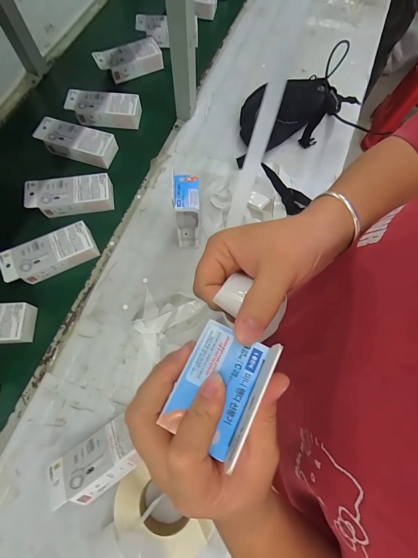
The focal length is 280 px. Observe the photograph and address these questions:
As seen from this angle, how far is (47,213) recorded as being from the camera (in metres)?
0.604

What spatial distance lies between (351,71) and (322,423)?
3.246 feet

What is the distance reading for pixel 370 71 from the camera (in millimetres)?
795

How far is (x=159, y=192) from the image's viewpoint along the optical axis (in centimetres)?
63.6

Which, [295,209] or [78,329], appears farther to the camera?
[295,209]

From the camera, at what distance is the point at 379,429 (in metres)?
0.161

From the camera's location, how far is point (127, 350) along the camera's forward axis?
0.523m

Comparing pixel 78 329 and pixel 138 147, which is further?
pixel 138 147

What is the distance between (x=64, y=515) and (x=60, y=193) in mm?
591

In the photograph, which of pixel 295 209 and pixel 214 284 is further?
pixel 295 209

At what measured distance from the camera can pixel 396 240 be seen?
189 millimetres

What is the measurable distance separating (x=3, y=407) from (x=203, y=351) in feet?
1.722

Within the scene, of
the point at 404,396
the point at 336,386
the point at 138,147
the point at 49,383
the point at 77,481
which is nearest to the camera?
the point at 404,396

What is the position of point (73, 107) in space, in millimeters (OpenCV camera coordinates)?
(-331, -421, 677)

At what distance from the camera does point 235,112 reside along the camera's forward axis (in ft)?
2.305

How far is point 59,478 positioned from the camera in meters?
0.411

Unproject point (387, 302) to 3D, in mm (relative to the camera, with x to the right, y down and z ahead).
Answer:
(120, 16, 185)

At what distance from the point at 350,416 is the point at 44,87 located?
107.5 centimetres

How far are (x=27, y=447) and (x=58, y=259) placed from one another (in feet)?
1.094

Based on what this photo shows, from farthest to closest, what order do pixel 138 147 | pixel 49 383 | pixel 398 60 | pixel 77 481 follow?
pixel 398 60 > pixel 138 147 > pixel 49 383 > pixel 77 481

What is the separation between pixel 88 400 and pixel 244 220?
0.457 metres

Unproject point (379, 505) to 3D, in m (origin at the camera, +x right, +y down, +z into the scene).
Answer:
(0.092, 0.122, 0.149)

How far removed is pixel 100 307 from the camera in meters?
0.545
